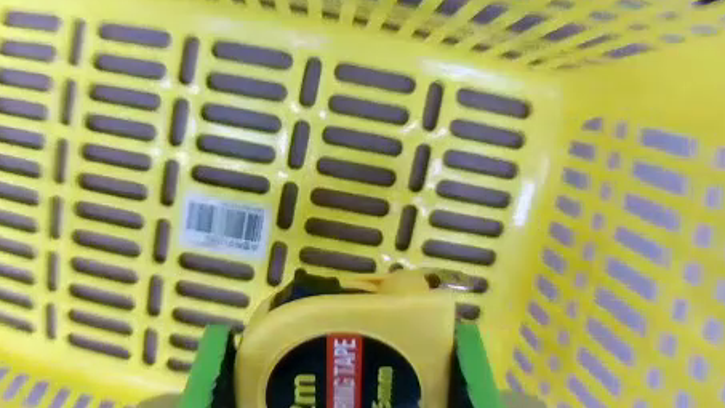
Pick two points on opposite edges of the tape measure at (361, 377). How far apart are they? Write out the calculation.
True size ≈ 4.8 cm
Edge pixels: (236, 377), (448, 377)
Size in pixels = 448 − 236 = 212 px
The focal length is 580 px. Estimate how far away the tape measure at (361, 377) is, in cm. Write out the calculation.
Depth = focal length × true size ÷ size in pixels = 580 × 4.8 ÷ 212 = 13.1 cm
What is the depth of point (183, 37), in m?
0.24
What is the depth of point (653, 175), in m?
0.18
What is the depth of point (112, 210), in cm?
25.6
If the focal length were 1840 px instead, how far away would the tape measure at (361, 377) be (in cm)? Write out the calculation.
Depth = focal length × true size ÷ size in pixels = 1840 × 4.8 ÷ 212 = 41.7 cm
